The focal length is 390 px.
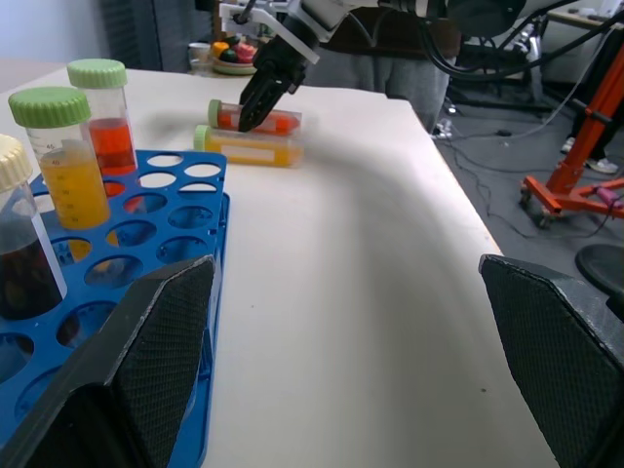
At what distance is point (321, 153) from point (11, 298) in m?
0.352

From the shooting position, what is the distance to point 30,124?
18.8 cm

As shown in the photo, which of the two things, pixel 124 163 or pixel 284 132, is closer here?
pixel 124 163

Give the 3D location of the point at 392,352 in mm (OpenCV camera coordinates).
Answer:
(48, 70, 231)

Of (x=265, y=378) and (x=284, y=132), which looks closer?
(x=265, y=378)

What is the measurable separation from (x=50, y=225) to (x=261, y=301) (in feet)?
0.445

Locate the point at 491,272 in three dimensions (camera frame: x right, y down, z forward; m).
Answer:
(0.044, 0.009, 0.094)

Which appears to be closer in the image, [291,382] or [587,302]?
[587,302]

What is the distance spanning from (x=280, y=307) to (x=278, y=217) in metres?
0.108

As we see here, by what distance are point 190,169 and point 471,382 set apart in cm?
28.8

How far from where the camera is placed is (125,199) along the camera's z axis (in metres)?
0.261

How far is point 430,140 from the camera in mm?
535

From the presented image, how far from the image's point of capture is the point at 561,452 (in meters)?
0.069

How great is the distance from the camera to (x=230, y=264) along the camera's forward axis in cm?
28.5

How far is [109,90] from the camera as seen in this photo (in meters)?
0.255

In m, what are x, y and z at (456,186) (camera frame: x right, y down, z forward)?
(0.160, -0.054, 0.424)

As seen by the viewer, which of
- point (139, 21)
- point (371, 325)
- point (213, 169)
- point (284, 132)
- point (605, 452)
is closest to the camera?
point (605, 452)

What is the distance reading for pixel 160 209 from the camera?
0.829 feet

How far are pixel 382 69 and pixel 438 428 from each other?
854 millimetres

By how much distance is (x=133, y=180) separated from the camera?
28.1cm

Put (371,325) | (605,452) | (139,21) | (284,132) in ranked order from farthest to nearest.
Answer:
1. (139,21)
2. (284,132)
3. (371,325)
4. (605,452)

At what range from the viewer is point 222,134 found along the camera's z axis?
0.415 meters

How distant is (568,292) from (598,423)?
0.072 feet
